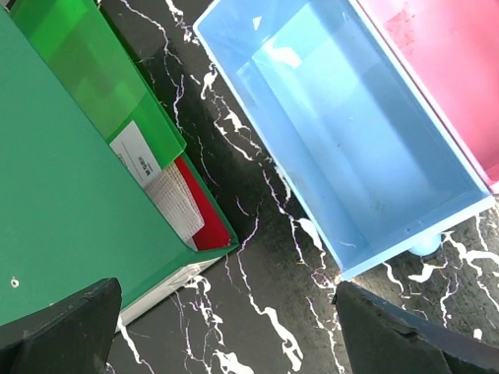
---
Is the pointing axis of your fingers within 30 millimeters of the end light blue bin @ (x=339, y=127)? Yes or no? No.
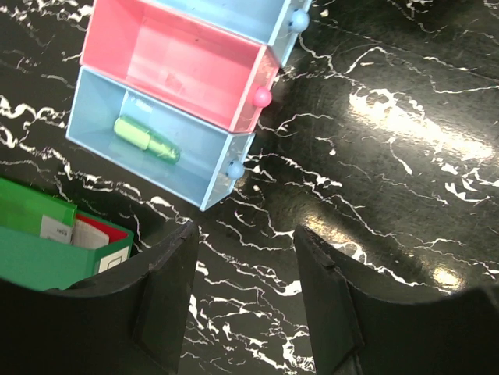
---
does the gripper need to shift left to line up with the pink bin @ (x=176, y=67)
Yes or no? Yes.
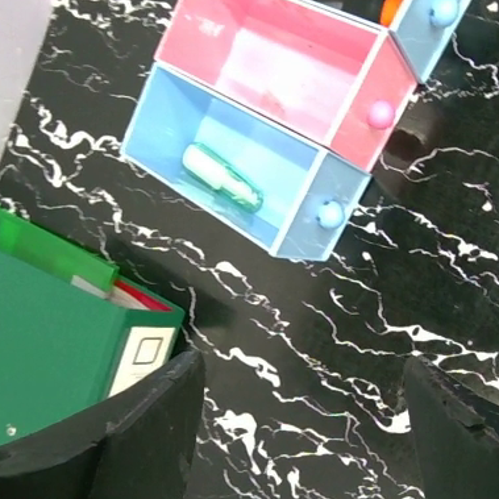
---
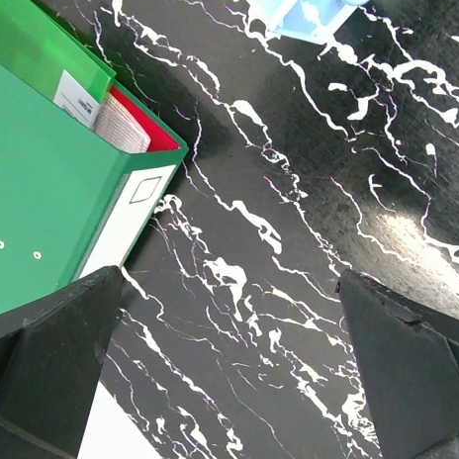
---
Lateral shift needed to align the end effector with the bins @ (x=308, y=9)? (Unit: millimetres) 37 millimeters to the right.
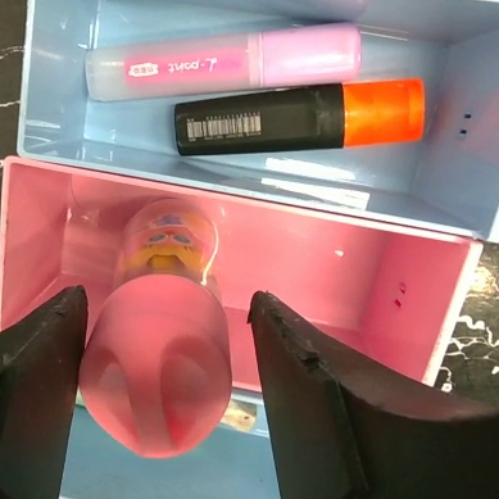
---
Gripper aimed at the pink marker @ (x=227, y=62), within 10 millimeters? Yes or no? No.
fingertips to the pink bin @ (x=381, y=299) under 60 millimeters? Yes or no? No.
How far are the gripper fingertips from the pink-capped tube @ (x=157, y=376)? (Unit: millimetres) 30 millimeters.
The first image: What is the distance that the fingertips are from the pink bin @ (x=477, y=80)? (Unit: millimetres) 194 millimeters.
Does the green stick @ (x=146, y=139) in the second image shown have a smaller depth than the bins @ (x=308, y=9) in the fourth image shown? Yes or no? No.
